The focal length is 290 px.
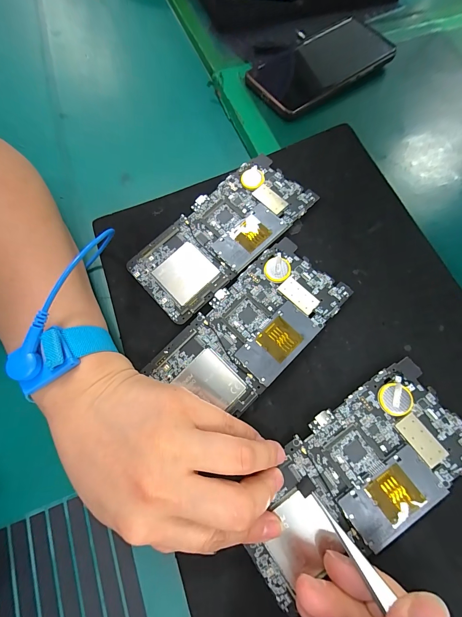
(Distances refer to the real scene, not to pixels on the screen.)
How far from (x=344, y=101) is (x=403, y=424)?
32.2 cm

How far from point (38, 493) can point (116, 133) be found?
55.2cm

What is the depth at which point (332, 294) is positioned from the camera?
0.705ft

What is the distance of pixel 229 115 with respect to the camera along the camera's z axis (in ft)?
1.004

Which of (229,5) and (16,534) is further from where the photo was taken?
(229,5)

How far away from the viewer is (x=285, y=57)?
0.994 ft

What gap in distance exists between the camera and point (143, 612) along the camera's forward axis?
0.176 m

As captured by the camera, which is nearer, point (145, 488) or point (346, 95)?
point (145, 488)

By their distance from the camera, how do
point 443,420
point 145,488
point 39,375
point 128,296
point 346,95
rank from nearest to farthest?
point 145,488, point 39,375, point 443,420, point 128,296, point 346,95

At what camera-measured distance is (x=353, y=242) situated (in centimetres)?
22.8

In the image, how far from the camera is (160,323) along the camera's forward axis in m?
0.227

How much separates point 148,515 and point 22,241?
0.180 metres

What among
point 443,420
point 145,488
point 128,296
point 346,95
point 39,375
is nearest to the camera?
point 145,488

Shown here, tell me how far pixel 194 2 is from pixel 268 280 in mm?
369

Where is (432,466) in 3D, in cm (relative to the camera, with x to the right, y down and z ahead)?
(12.2, 9.6, 17.4)

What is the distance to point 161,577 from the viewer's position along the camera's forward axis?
0.182 m

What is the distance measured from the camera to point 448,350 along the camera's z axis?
0.196 m

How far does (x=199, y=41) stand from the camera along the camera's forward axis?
13.08 inches

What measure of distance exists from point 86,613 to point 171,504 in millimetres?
121

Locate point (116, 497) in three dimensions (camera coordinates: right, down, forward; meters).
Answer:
(-0.056, 0.092, 0.140)

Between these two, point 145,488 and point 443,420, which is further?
point 443,420

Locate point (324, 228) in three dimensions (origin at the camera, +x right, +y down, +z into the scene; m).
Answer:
(0.077, -0.065, 0.235)

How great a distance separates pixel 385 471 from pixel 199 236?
0.211m
